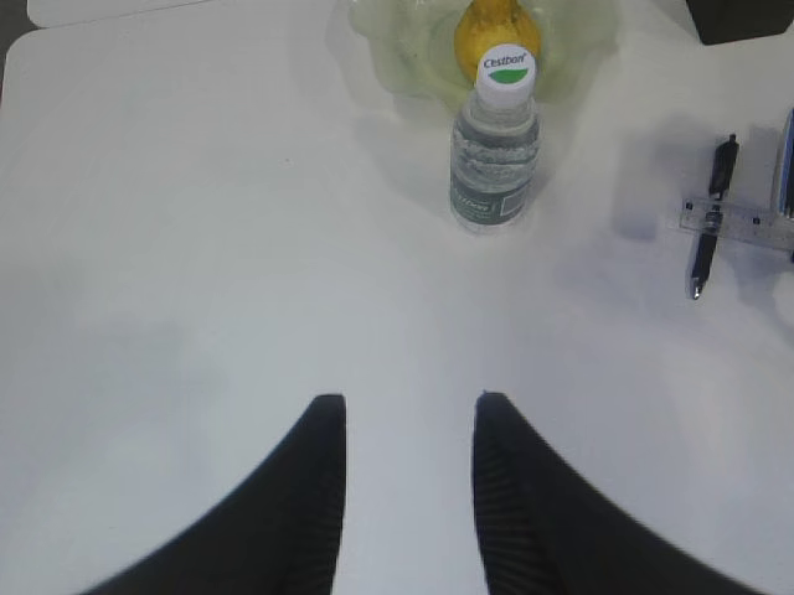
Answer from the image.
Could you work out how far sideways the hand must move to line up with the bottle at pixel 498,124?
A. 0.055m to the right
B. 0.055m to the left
A.
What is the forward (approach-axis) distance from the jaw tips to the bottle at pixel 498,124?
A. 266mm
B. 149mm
A.
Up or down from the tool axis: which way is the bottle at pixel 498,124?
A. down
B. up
B.
